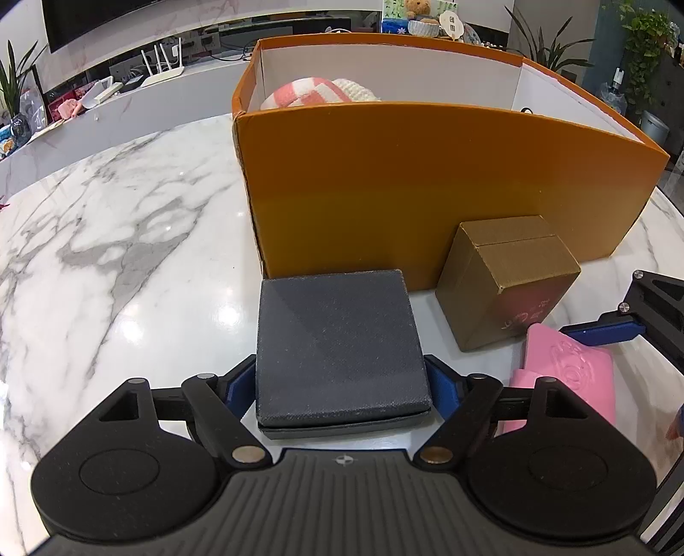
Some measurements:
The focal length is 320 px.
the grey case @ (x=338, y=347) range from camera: 124 mm
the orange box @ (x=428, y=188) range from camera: 128 mm
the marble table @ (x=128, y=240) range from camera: 224 mm
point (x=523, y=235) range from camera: 142 mm
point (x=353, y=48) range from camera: 237 mm
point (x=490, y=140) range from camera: 112 mm
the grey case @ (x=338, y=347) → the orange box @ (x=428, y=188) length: 75 mm
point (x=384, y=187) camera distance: 124 mm
